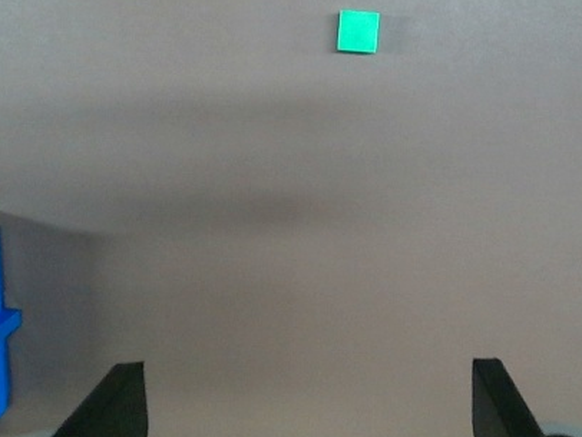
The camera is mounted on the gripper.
the green cube alignment move from the tool axis: right 27 millimetres and up 142 millimetres
